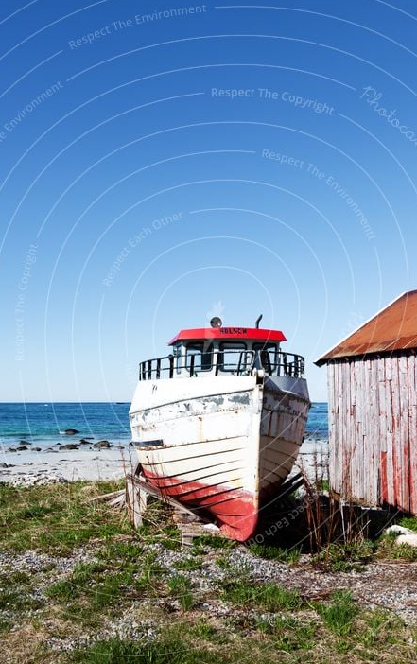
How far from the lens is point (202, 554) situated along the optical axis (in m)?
10.1

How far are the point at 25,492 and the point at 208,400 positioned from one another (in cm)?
1042

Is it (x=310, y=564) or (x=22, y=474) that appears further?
(x=22, y=474)

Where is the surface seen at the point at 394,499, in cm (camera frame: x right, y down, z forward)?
(496, 449, 1386)

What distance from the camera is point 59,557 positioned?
33.1ft

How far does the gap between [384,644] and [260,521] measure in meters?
4.49

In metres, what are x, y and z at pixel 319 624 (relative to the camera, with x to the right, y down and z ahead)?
(1.48, 3.92, 6.90)

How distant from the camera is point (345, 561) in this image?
9.73 meters

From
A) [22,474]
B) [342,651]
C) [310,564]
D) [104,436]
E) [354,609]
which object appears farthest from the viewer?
[104,436]

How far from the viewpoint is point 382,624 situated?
22.3 feet

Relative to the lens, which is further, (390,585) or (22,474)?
(22,474)

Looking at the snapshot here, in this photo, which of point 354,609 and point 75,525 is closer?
point 354,609

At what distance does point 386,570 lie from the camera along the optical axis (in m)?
9.22

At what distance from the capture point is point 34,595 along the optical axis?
8.06 metres

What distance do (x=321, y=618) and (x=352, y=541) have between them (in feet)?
12.7

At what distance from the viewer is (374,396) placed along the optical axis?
14.8 metres

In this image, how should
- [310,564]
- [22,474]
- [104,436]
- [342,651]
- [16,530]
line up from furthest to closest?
[104,436] → [22,474] → [16,530] → [310,564] → [342,651]

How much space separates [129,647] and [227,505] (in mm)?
4975

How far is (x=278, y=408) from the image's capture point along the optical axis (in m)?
10.8

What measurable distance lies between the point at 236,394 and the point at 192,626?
4.47 meters

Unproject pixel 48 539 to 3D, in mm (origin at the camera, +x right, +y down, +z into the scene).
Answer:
(-3450, 4493, 11261)

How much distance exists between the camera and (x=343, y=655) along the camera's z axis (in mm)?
6029

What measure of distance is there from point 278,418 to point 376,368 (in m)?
5.20
